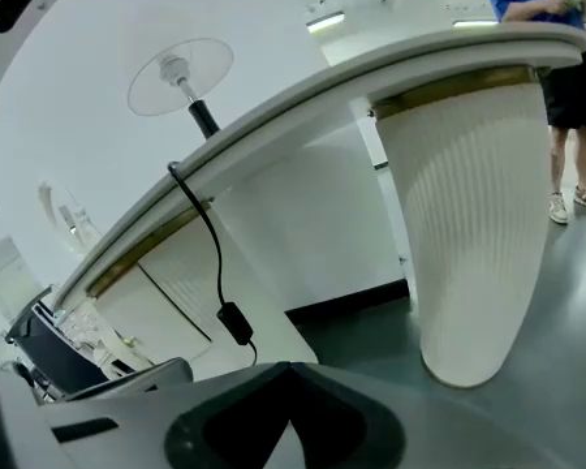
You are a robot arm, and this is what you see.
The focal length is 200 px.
(1) I'm trying to figure out how much farther back the surface at (x=237, y=262) is than the surface at (x=396, y=119). Any idea?
A) 38.5 centimeters
B) 62.0 centimeters
C) 23.9 centimeters
Solution: C)
(2) Does the surface at (x=306, y=293) fall at a range of less than 200 centimeters from the camera?
A) No
B) Yes
Solution: B)
(3) How far away from the viewer does the surface at (x=267, y=297) sit?
A) 37.5 centimeters
B) 54.6 centimeters
C) 79.4 centimeters
D) 115.4 centimeters
Solution: B)
(4) Checking: how far is the surface at (x=393, y=395) from my camera right now?
A) 5.6 centimeters
B) 2.8 centimeters
Solution: A)
